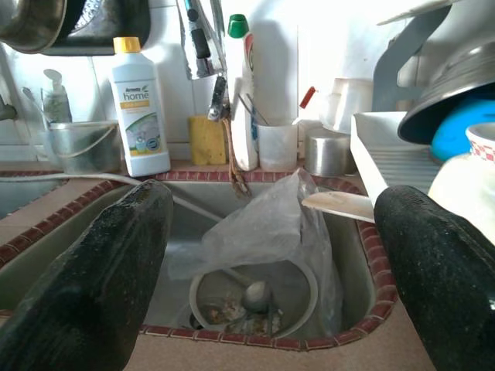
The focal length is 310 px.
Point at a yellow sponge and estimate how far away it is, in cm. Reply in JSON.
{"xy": [206, 138], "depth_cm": 56.6}
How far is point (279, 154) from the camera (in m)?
0.527
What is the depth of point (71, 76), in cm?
60.3
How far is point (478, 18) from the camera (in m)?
0.453
